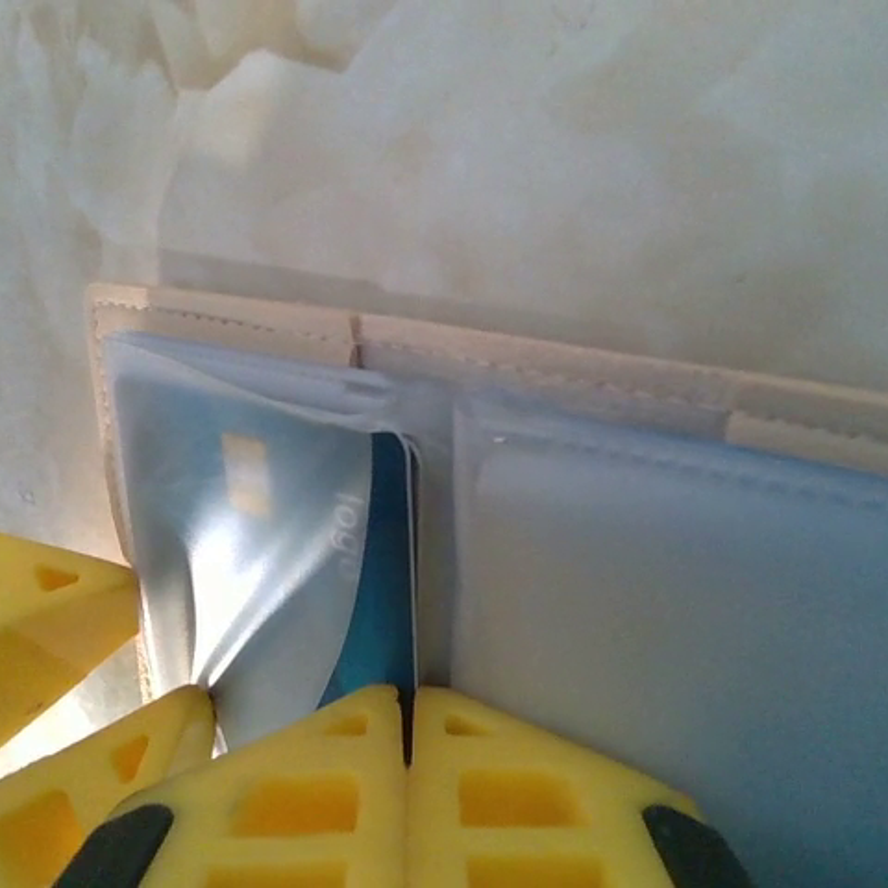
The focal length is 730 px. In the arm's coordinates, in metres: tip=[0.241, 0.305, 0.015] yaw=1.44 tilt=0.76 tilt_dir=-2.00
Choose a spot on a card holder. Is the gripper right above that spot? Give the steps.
Card holder: pixel (759, 628)
Where the gripper would land: (428, 710)
Error right in the image ≈ 0.039 m
Error up in the image ≈ 0.025 m
Image right, in the arm's axes = (cos(yaw), sin(yaw)) = (cos(1.44), sin(1.44)) = (0.130, 0.991)
Image up, in the arm's axes = (-sin(yaw), cos(yaw)) = (-0.991, 0.130)
Move = error right × image right + error up × image up = 0.039 × (0.130, 0.991) + 0.025 × (-0.991, 0.130) = (-0.020, 0.042) m
Goal = tip + move = (0.241, 0.305) + (-0.020, 0.042) = (0.221, 0.347) m
Distance to move = √((-0.020)² + 0.042²) = 0.047 m
Lined up (within 0.02 m)? 0.047 ≥ 0.02, so no
